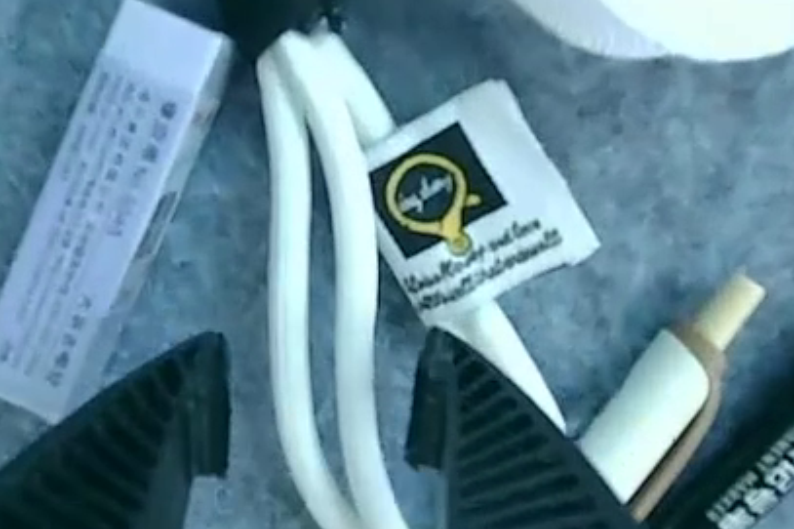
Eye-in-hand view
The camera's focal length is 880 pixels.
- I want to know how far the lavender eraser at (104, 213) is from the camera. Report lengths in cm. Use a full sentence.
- The lavender eraser at (104, 213) sits 12.3 cm from the camera.
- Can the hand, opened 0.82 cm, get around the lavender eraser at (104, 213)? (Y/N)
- N.
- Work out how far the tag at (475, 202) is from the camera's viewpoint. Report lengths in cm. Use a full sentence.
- The estimated depth of the tag at (475, 202) from the camera is 12.7 cm.
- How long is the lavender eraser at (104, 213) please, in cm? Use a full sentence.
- Tip to tip, the lavender eraser at (104, 213) measures about 6.0 cm.
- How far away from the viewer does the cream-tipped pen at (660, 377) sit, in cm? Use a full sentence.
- In camera coordinates, the cream-tipped pen at (660, 377) has a depth of 13.0 cm.
